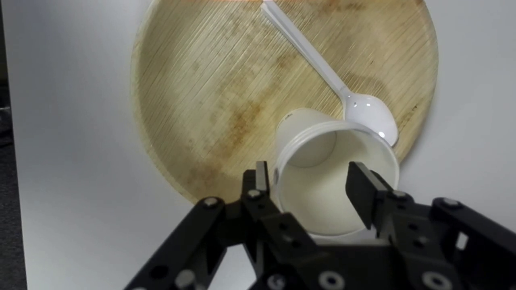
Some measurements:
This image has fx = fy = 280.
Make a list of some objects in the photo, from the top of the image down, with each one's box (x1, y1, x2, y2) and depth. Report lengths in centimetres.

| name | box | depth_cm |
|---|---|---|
| round wooden plate | [131, 0, 438, 202] | 24.7 |
| white plastic spoon | [261, 0, 398, 146] | 24.8 |

